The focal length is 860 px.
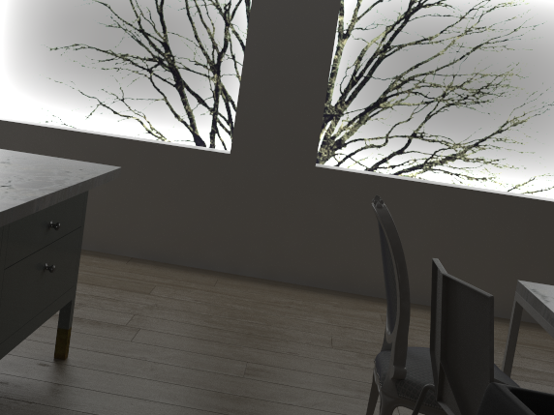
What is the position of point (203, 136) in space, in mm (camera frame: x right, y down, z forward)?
(-457, -441, 5333)

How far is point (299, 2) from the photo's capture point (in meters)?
4.80

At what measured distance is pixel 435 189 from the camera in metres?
4.91

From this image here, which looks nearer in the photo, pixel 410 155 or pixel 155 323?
pixel 155 323

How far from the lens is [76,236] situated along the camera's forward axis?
118 inches

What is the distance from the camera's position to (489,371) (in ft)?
5.76

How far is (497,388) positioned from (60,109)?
4.21m

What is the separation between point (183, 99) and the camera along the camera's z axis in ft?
17.4

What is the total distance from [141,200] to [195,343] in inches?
63.2

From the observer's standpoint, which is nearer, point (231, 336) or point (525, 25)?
point (231, 336)

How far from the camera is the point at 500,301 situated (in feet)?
16.3

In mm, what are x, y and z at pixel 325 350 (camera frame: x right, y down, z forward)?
(209, 620, 3778)

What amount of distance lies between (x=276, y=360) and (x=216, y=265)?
1.55 meters

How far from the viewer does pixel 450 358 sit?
1.92 m

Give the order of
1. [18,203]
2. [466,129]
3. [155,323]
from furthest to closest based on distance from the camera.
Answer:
[466,129]
[155,323]
[18,203]

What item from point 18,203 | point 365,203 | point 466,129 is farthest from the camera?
point 466,129

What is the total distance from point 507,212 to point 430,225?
0.43 metres

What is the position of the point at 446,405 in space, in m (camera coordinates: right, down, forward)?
(0.39, 0.46, 2.04)

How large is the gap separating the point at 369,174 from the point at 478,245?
2.38 ft

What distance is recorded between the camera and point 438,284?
2.08m

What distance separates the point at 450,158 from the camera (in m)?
5.29

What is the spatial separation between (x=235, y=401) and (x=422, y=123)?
2.76 metres
